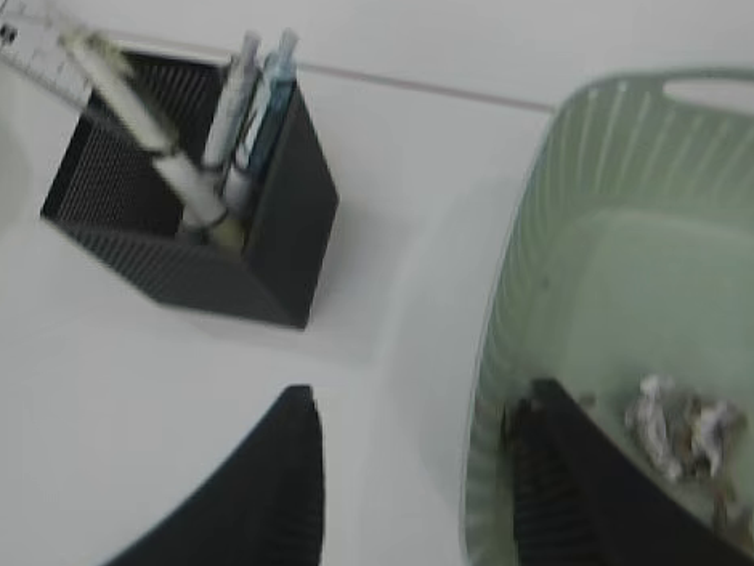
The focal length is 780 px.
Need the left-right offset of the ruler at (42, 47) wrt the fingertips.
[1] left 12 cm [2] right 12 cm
[1] left 12 cm
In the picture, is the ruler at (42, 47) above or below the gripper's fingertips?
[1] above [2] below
[1] above
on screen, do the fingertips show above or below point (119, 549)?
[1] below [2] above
[2] above
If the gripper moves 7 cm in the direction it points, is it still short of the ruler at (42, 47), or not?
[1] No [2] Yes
[2] Yes
